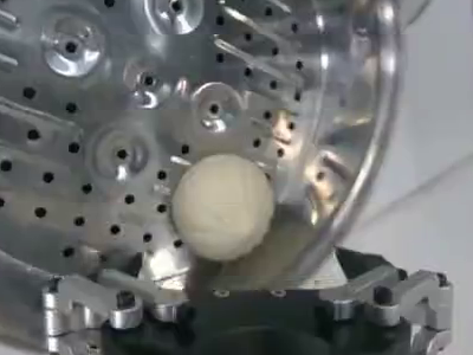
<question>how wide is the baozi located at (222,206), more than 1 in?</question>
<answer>Yes</answer>
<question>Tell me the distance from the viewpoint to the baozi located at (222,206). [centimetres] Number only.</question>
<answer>26.5</answer>
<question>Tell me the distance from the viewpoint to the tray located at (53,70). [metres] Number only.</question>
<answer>0.234</answer>
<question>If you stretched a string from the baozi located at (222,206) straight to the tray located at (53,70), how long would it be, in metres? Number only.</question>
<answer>0.135</answer>
